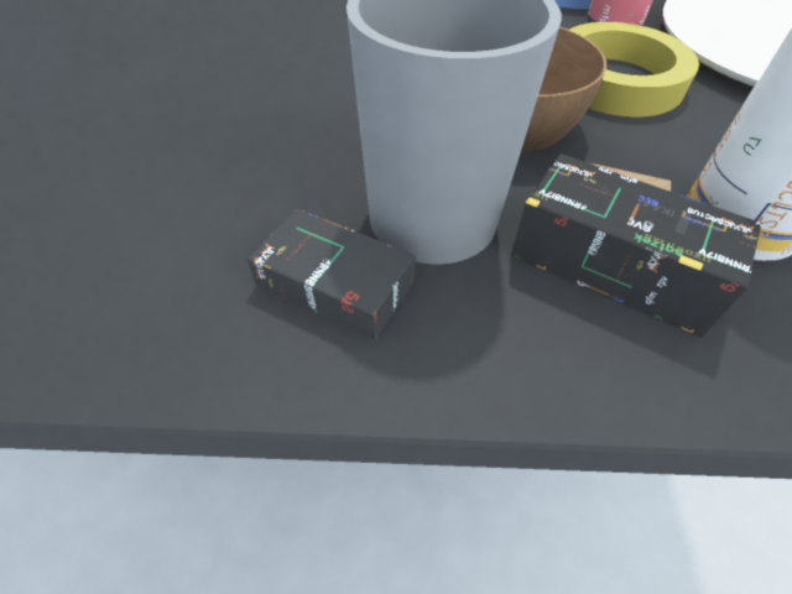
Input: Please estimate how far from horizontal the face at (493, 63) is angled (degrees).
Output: 88 deg
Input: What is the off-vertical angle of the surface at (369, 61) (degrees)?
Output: 3 deg
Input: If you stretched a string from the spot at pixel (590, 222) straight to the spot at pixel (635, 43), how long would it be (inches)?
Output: 10.7 inches
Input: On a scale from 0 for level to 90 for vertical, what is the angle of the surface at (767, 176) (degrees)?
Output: 90 deg
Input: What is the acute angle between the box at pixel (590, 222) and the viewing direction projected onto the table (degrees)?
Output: 59 deg
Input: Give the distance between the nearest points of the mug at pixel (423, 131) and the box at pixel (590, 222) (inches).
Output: 0.5 inches
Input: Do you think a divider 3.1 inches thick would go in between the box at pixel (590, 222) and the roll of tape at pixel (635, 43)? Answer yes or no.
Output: Yes
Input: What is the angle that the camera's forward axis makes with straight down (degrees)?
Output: 38 deg
